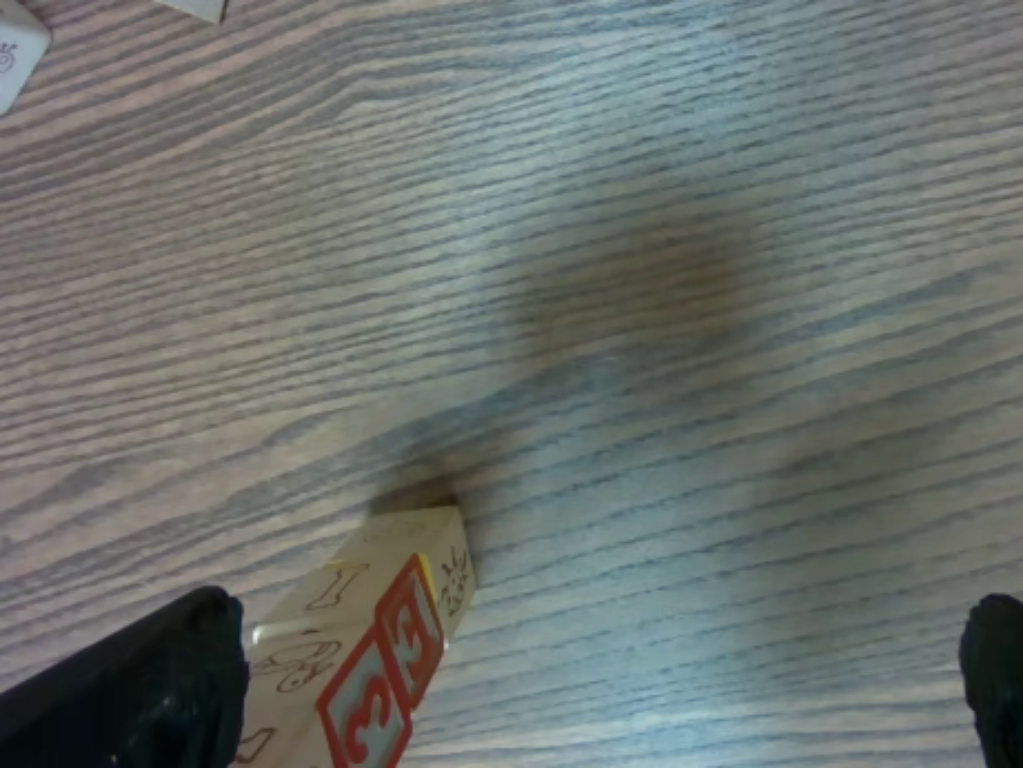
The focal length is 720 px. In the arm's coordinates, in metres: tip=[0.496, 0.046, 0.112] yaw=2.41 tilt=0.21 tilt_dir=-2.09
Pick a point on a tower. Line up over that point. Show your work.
Tower: at (371, 633)
Spot straight below the gripper: (639, 396)
Gap right in the image ≈ -0.057 m
Gap up in the image ≈ -0.037 m
Image right, in the arm's axes = (cos(yaw), sin(yaw)) = (cos(2.41), sin(2.41)) = (-0.744, 0.668)
Image up, in the arm's axes = (-sin(yaw), cos(yaw)) = (-0.668, -0.744)
Move = gap right · image right + gap up · image up = -0.057 · (-0.744, 0.668) + (-0.037) · (-0.668, -0.744) = (0.067, -0.011) m
Goal = tip + move = (0.496, 0.046) + (0.067, -0.011) = (0.563, 0.035) m
Distance to move = √(0.067² + (-0.011)²) = 0.068 m
Already lined up (within 0.02 m)? 0.068 ≥ 0.02, so no
